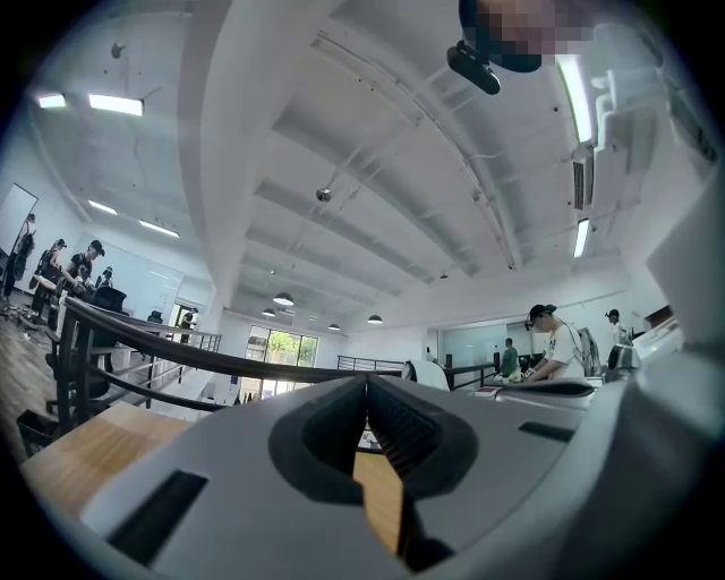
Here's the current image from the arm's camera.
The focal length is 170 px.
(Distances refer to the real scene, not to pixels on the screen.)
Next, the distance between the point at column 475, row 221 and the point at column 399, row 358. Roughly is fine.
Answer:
390 centimetres
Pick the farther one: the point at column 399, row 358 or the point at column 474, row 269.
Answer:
The point at column 399, row 358
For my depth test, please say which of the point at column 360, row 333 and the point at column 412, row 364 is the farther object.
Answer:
The point at column 360, row 333
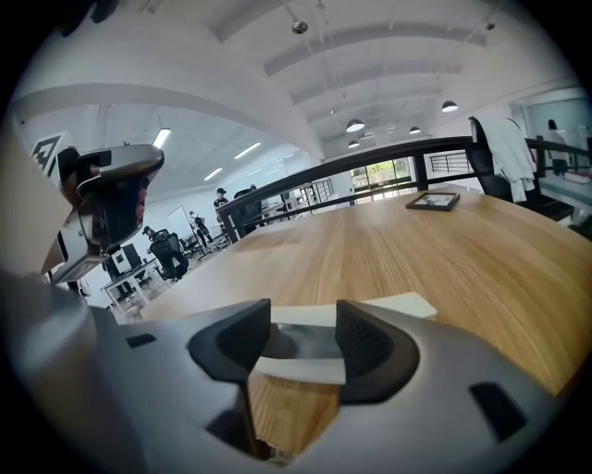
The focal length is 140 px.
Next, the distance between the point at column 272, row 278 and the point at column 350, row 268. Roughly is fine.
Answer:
16 centimetres
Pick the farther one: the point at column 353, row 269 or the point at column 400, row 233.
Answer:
The point at column 400, row 233
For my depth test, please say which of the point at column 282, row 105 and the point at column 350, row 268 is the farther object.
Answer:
The point at column 282, row 105
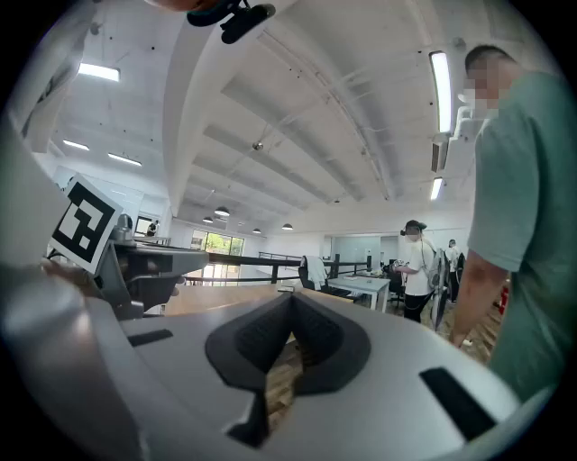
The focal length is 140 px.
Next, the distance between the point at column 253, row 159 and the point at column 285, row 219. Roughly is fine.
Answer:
347 centimetres
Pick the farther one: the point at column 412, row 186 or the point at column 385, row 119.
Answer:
The point at column 412, row 186
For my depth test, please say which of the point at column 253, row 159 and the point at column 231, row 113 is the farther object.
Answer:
The point at column 253, row 159
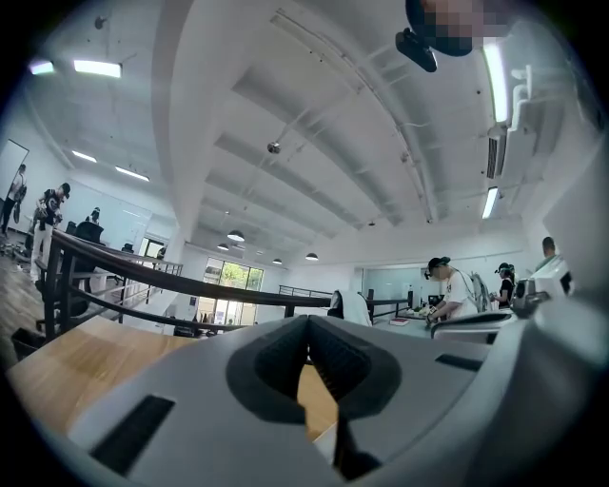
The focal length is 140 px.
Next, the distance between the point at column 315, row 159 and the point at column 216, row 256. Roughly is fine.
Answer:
477 centimetres
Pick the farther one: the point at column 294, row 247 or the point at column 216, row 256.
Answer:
The point at column 294, row 247
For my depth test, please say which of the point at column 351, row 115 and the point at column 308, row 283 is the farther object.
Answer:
The point at column 308, row 283
